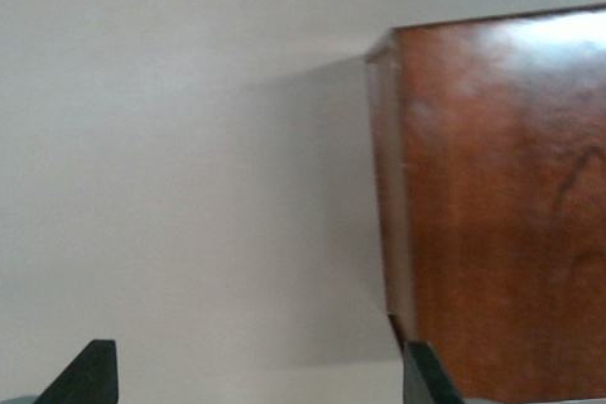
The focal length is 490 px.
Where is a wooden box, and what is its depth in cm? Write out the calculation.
Position in the image: (532, 133)
Opposite edges: (527, 14), (554, 400)
Size in the image = sqrt((554 - 527)**2 + (400 - 14)**2) = 387 px
True size ~ 33.5 cm
Distance = focal length * true size / size in the image = 490 * 33.5 / 387 = 42.4 cm
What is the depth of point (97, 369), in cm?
13.8
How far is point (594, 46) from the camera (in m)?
0.388
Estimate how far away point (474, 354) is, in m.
0.431
